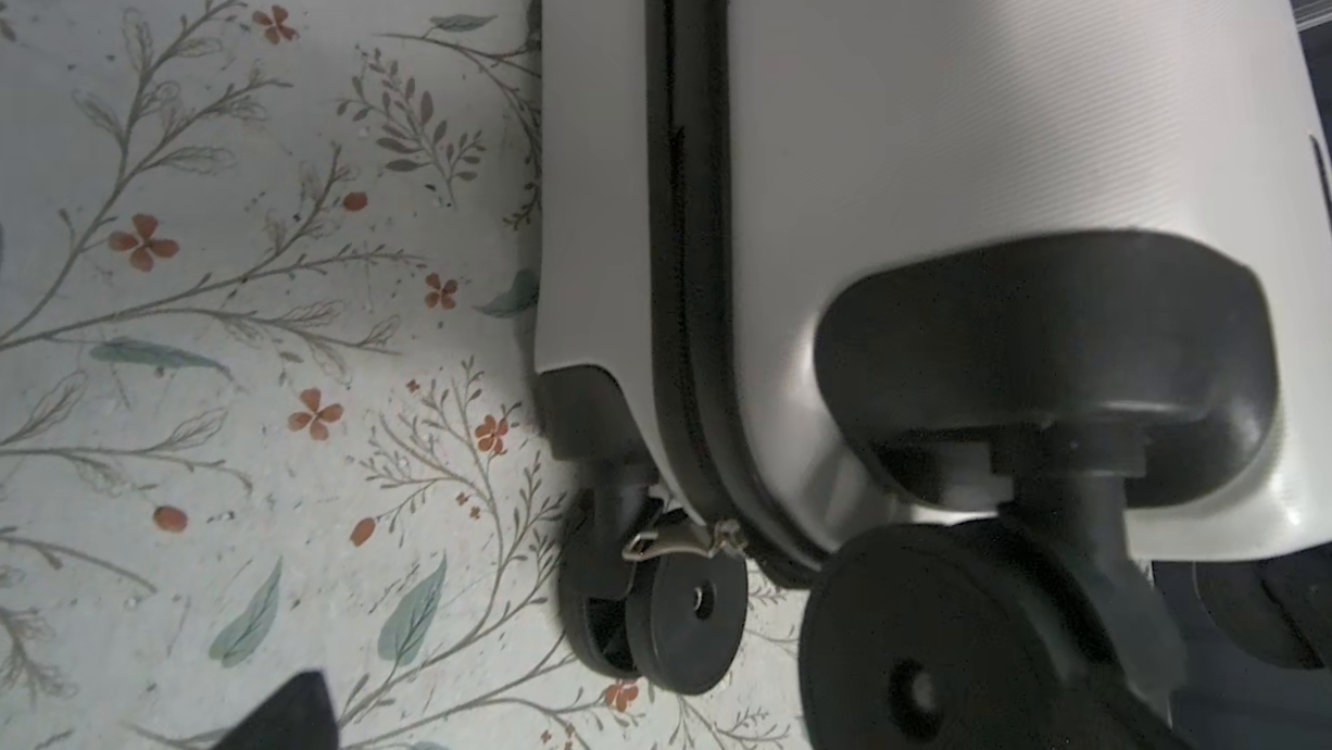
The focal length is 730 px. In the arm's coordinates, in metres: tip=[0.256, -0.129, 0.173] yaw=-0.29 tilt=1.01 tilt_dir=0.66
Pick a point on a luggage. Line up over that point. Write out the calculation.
Luggage: pixel (943, 224)
Where the gripper would land: (297, 617)
Offset right in the image ≈ 0.052 m
Offset up in the image ≈ 0.073 m
Image right, in the arm's axes = (cos(yaw), sin(yaw)) = (cos(-0.29), sin(-0.29)) = (0.958, -0.286)
Image up, in the arm's axes = (-sin(yaw), cos(yaw)) = (0.286, 0.958)
Move = offset right × image right + offset up × image up = 0.052 × (0.958, -0.286) + 0.073 × (0.286, 0.958) = (0.071, 0.055) m
New position = tip + move = (0.256, -0.129) + (0.071, 0.055) = (0.327, -0.074) m
Length of the move = √(0.071² + 0.055²) = 0.090 m
Lined up before the move (within 0.02 m)? 0.090 ≥ 0.02, so no
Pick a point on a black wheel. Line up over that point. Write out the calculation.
Black wheel: pixel (689, 600)
Where the gripper would land: (297, 617)
Offset right in the image ≈ 0.110 m
Offset up in the image ≈ 0.001 m
Image right, in the arm's axes = (cos(yaw), sin(yaw)) = (cos(-0.29), sin(-0.29)) = (0.958, -0.286)
Image up, in the arm's axes = (-sin(yaw), cos(yaw)) = (0.286, 0.958)
Move = offset right × image right + offset up × image up = 0.110 × (0.958, -0.286) + 0.001 × (0.286, 0.958) = (0.106, -0.031) m
New position = tip + move = (0.256, -0.129) + (0.106, -0.031) = (0.362, -0.160) m
Length of the move = √(0.106² + (-0.031)²) = 0.110 m
Lined up before the move (within 0.02 m)? 0.110 ≥ 0.02, so no
